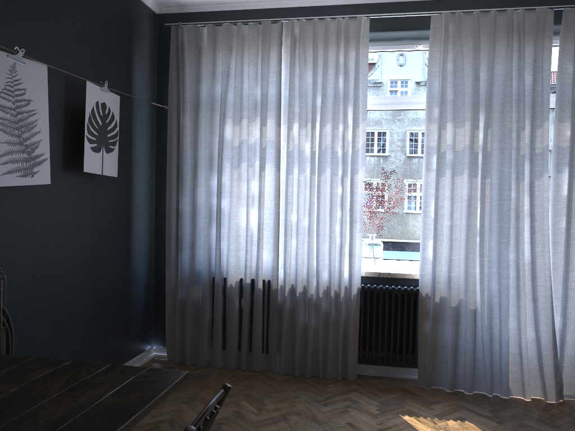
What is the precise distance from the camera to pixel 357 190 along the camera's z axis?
3.77 m

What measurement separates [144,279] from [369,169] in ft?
6.89

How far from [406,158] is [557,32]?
57.6 inches

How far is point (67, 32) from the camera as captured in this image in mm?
3072

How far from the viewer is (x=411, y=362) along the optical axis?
3944 mm

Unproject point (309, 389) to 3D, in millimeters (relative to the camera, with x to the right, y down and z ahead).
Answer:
(159, 1217, 3654)

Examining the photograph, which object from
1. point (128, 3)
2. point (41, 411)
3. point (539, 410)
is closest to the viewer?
point (41, 411)

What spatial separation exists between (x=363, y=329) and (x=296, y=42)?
228 cm

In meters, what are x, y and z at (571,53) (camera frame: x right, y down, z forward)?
(2.00, -1.20, 3.49)

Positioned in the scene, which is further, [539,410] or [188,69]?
[188,69]

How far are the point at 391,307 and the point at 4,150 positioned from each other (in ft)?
9.17

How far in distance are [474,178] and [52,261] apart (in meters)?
2.88

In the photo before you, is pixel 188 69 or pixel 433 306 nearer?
pixel 433 306

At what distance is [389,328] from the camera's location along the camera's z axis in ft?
13.0

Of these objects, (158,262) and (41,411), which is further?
(158,262)

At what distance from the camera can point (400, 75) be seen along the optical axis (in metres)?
4.09

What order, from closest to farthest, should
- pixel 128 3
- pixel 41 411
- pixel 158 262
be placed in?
pixel 41 411, pixel 128 3, pixel 158 262

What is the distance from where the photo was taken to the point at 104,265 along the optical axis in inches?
140

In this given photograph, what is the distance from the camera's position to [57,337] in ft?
10.1

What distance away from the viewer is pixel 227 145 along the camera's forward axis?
4.02 m

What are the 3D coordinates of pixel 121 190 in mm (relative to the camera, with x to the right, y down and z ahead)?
(-1256, -249, 3757)

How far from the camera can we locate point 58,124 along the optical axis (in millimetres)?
3014

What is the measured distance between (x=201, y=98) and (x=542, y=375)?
330 cm
